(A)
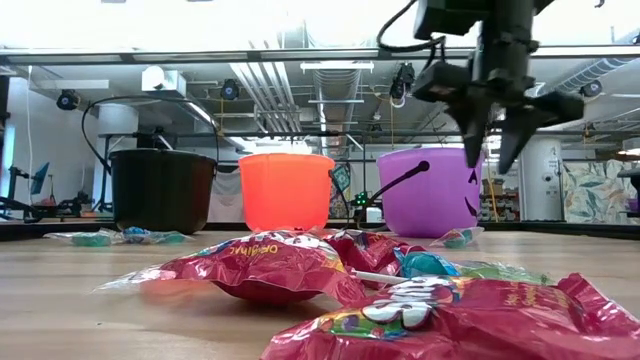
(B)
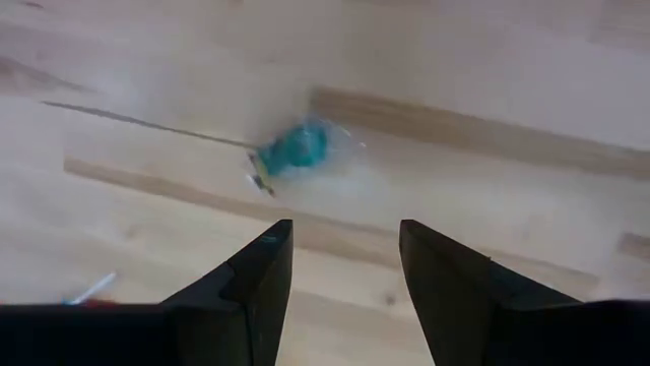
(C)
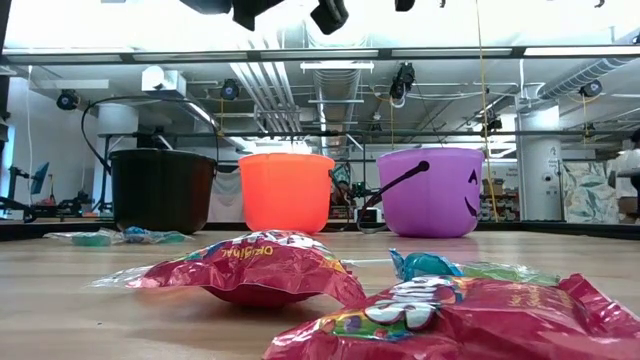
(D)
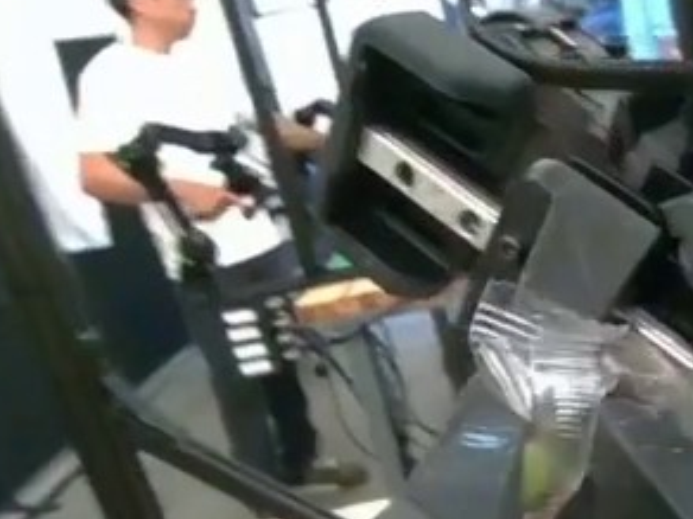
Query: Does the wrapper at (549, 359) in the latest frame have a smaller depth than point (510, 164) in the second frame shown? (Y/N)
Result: Y
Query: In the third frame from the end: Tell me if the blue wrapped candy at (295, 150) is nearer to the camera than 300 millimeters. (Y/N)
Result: Y
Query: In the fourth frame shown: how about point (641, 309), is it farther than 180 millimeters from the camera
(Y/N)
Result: N
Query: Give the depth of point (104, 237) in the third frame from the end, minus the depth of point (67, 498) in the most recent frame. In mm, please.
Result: -2832
